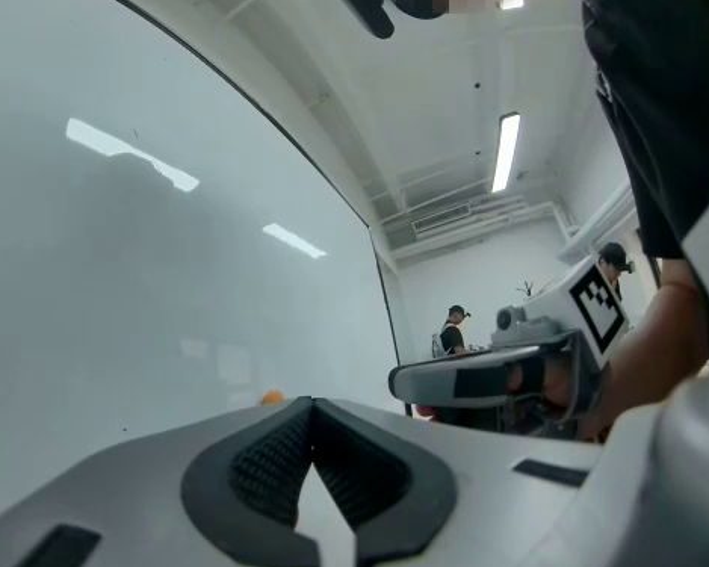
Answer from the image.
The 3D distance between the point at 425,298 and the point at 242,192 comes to 3.99 m.
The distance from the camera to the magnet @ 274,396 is 0.23 m.
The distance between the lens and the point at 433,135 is 2.50 m.
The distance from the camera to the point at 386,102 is 2.00 m.
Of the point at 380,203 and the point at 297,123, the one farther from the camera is the point at 380,203.
